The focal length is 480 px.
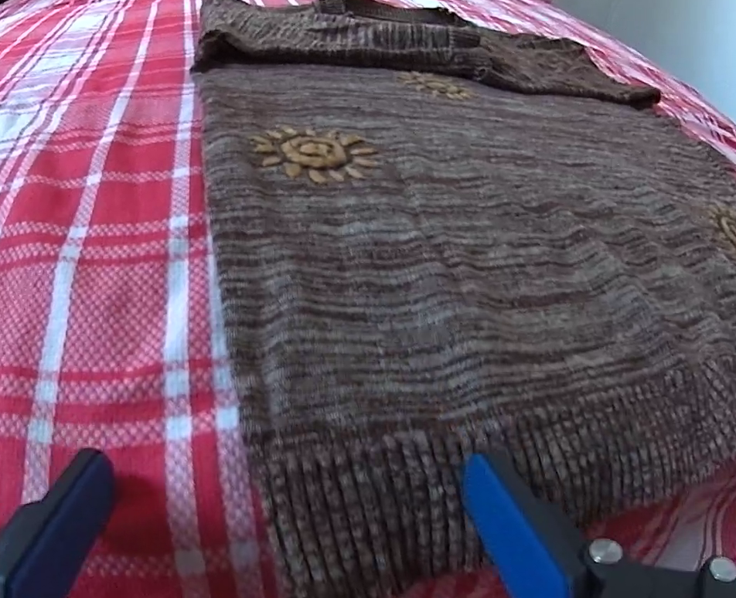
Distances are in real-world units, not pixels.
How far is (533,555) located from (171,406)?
0.319 feet

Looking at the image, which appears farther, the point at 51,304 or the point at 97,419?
the point at 51,304

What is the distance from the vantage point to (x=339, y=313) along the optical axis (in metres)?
0.145

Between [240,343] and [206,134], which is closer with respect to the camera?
[240,343]

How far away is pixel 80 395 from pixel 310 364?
6.7cm

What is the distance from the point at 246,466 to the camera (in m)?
0.111

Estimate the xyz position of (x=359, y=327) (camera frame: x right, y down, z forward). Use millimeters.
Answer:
(-3, 9, 143)

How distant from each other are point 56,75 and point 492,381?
0.383m

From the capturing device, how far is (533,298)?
167 millimetres

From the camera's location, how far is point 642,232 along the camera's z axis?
21.7cm

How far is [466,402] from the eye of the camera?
131 mm

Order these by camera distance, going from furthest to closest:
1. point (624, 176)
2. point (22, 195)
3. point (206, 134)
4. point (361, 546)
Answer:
point (624, 176) → point (206, 134) → point (22, 195) → point (361, 546)

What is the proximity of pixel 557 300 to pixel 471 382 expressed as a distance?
57 mm

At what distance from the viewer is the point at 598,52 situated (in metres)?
0.654

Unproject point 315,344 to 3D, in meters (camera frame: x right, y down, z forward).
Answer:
(-0.015, 0.013, 0.135)

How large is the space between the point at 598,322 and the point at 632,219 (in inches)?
3.73

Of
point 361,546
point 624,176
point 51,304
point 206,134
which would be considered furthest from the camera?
point 624,176

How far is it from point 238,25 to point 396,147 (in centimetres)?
23.2

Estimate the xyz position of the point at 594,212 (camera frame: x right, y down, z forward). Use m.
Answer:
(0.117, -0.045, 0.219)

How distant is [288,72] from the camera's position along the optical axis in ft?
0.972

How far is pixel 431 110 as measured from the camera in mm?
277

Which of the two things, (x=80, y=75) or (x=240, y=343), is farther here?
(x=80, y=75)

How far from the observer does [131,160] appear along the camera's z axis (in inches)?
7.75
